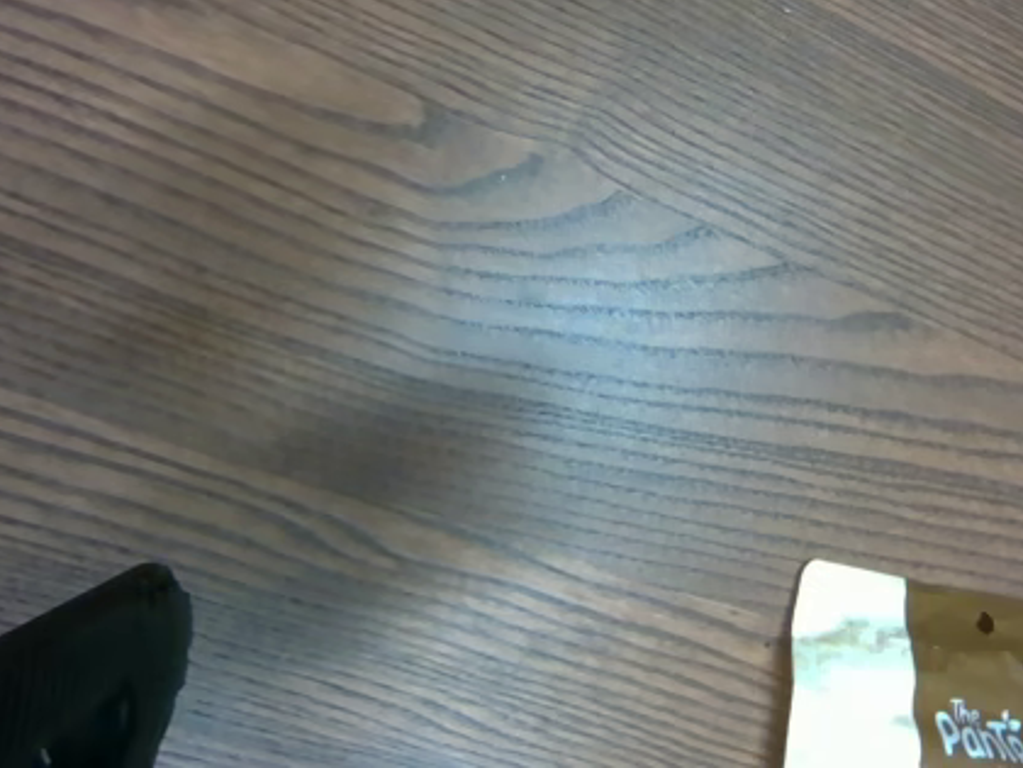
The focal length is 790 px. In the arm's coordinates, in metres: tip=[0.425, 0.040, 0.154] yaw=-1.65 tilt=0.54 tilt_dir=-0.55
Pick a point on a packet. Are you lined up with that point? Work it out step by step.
Packet: pixel (907, 647)
Going straight down, the gripper lands at: (462, 443)
Error right in the picture ≈ 0.156 m
Error up in the picture ≈ -0.076 m
Picture right, in the arm's axes = (cos(yaw), sin(yaw)) = (cos(-1.65), sin(-1.65)) = (-0.079, -0.997)
Picture up, in the arm's axes = (-sin(yaw), cos(yaw)) = (0.997, -0.079)
Move = error right × picture right + error up × picture up = 0.156 × (-0.079, -0.997) + (-0.076) × (0.997, -0.079) = (-0.088, -0.150) m
Goal = tip + move = (0.425, 0.040) + (-0.088, -0.150) = (0.337, -0.110) m
Length of the move = √((-0.088)² + (-0.150)²) = 0.174 m
Lined up (within 0.02 m)? 0.174 ≥ 0.02, so no
